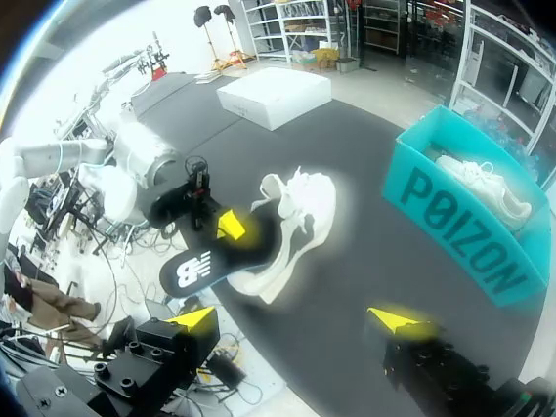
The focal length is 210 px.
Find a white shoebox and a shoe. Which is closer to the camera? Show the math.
White shoebox: at (272, 97), depth ≈ 52.8 cm
Shoe: at (306, 209), depth ≈ 34.5 cm
Comparison: 34.5 < 52.8
Closer: shoe
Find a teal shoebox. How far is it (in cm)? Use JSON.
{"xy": [439, 207], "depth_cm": 30.6}
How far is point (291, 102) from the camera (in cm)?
55.9
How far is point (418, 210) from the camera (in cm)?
35.9
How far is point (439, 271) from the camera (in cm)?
33.7
